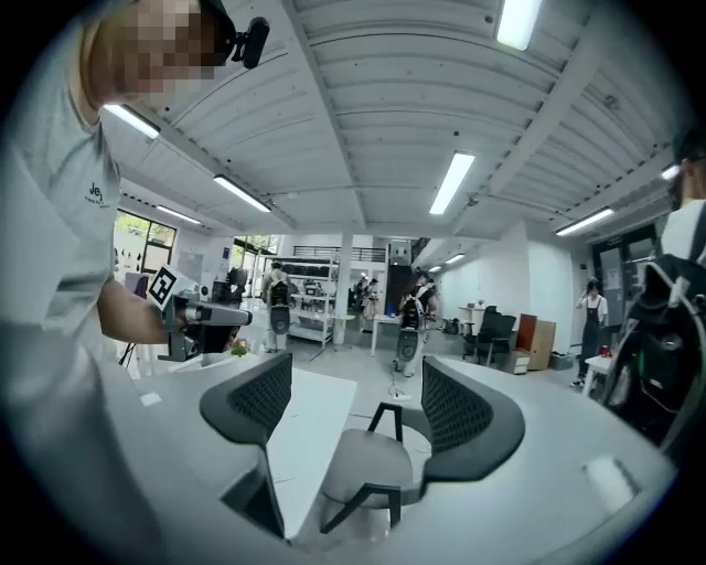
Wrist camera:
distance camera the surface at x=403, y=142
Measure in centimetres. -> ~155.3 centimetres
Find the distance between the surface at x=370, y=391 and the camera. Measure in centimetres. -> ~182.8 centimetres
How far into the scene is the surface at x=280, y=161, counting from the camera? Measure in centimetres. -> ~198.7 centimetres
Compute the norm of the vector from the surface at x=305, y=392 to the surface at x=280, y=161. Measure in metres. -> ~2.674 metres
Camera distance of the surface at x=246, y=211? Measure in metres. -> ~3.587 metres
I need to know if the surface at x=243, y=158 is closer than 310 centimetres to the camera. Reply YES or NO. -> YES
